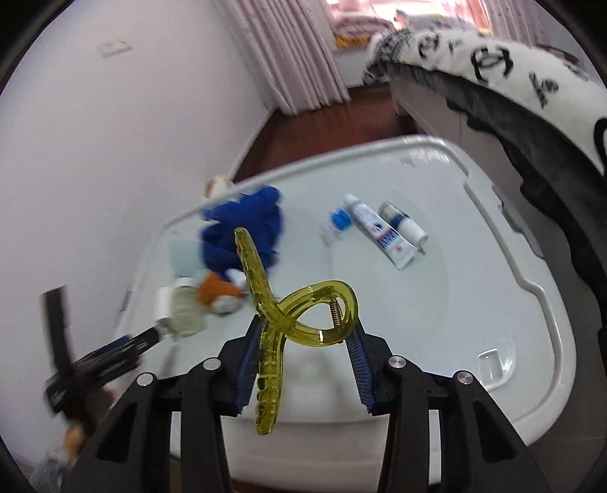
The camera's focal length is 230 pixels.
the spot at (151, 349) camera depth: 280 millimetres
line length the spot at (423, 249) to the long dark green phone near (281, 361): not in the image
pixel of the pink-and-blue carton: not found
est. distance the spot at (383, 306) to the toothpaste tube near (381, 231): 86 millimetres
